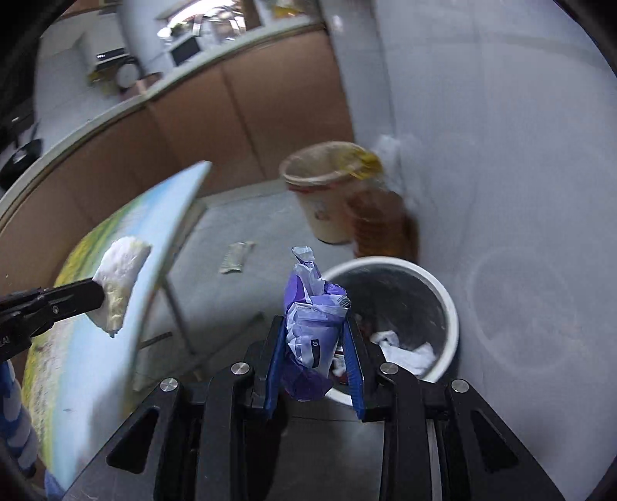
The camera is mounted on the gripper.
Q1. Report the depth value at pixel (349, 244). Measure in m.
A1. 0.811 m

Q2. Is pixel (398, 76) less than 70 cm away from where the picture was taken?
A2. yes

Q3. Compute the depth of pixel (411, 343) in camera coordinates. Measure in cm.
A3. 44.9 cm

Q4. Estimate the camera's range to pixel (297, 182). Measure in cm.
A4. 64.4 cm

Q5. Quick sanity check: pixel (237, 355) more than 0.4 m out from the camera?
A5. yes

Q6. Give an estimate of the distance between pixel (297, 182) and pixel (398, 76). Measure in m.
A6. 0.406 m

